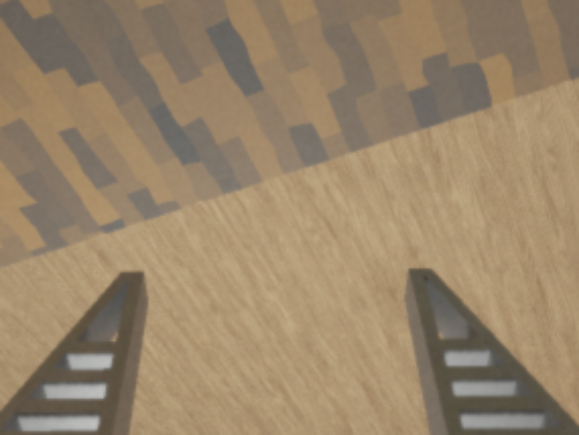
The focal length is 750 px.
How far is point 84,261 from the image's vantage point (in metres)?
1.228

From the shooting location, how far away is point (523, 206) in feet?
3.788

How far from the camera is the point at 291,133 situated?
31.2 centimetres

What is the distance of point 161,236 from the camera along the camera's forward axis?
1.193 metres

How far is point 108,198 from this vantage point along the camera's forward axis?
0.335 metres

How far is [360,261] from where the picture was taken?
1.230 metres

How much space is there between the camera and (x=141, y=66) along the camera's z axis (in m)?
0.290

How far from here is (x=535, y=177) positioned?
1.118 metres

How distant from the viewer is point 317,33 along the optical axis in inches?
11.09
